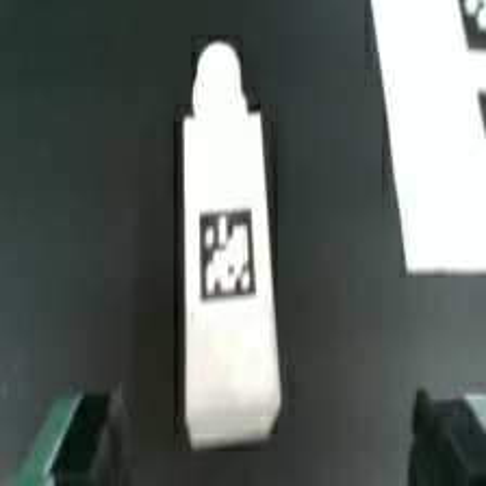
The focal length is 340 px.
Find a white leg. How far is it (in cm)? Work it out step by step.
Location: (231, 250)
Edges: (187, 246), (270, 246)
Size in the image = 270 - 187 = 83 px
Actual size: about 3.0 cm
Distance from the camera = focal length * actual size / size in the image = 340 * 3.0 / 83 = 12.3 cm
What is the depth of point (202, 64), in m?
0.15
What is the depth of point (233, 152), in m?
0.14
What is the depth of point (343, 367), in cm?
14.7
